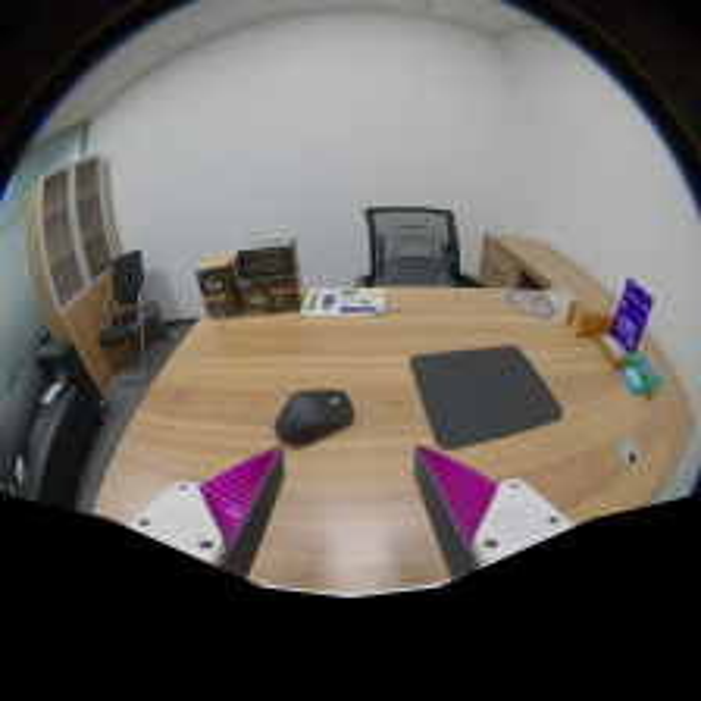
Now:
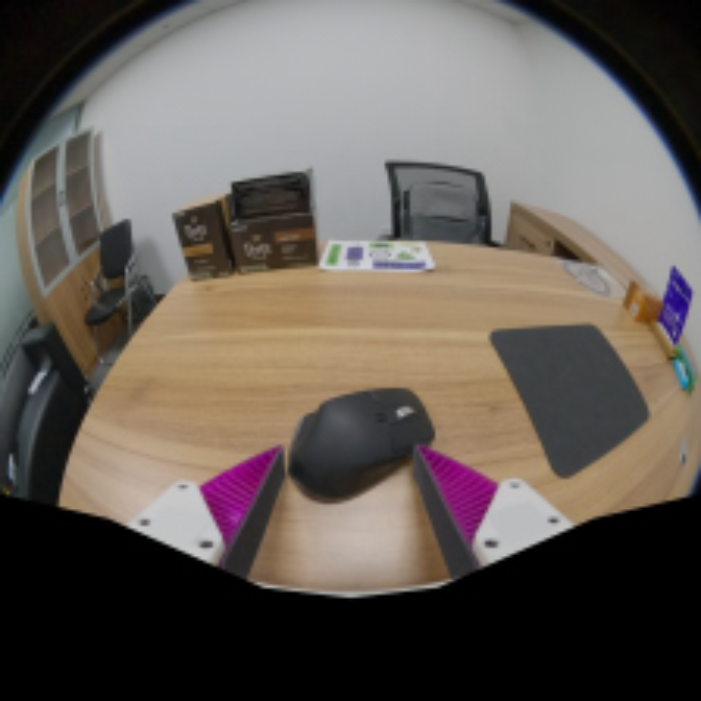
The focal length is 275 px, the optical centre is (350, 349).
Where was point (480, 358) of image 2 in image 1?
[398, 374]
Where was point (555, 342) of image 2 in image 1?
[465, 361]
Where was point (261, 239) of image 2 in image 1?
[260, 292]
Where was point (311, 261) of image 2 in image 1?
[296, 308]
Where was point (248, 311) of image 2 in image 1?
[253, 344]
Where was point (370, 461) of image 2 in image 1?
[314, 424]
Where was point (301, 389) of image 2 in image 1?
[285, 392]
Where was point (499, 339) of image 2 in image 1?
[416, 362]
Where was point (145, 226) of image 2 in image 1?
[154, 257]
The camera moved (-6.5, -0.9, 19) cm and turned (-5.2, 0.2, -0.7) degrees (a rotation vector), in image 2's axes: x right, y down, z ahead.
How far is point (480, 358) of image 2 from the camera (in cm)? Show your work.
Match in image 1: (398, 374)
Lens distortion: too large to triangulate
Depth by eye ≈ 28.6 cm
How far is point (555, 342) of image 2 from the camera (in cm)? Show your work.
Match in image 1: (465, 361)
Lens distortion: too large to triangulate
Depth by eye ≈ 29.7 cm
